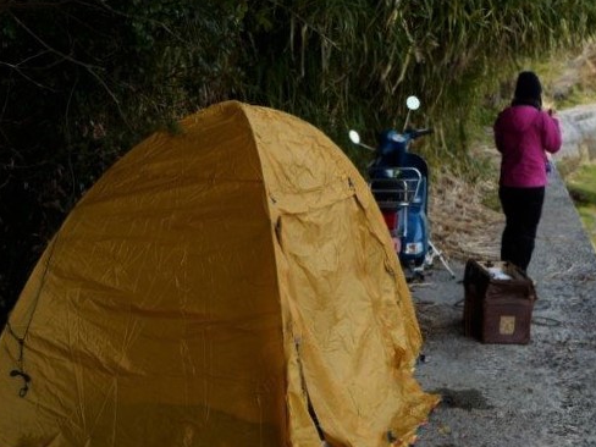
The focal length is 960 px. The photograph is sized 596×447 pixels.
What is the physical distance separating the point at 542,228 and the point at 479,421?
15.8ft

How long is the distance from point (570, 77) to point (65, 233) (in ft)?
79.5

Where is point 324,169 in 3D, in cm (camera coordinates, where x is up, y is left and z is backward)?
(27, -13, -475)

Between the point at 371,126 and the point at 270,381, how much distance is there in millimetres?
5212

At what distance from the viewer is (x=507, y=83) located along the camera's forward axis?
15.7 metres

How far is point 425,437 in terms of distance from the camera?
14.8 feet

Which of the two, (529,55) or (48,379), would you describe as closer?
(48,379)

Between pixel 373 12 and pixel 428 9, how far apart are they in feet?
1.54

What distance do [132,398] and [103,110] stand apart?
72.8 inches

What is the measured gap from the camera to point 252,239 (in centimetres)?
387

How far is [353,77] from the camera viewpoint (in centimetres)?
797

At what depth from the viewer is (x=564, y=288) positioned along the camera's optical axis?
7144mm

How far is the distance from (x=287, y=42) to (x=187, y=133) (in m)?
2.71

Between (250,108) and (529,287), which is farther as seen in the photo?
(529,287)

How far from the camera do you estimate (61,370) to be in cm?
402

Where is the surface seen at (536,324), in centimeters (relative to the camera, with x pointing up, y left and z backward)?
(-66, -154, -626)

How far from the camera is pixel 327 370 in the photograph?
4122 millimetres

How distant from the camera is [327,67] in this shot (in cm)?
704

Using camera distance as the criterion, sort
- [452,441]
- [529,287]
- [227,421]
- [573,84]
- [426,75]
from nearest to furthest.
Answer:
[227,421]
[452,441]
[529,287]
[426,75]
[573,84]

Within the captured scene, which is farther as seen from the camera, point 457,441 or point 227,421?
point 457,441

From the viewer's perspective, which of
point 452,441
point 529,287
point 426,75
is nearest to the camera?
point 452,441

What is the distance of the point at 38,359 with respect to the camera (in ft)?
13.3

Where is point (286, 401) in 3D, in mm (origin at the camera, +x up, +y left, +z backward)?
(-667, 44, -3569)
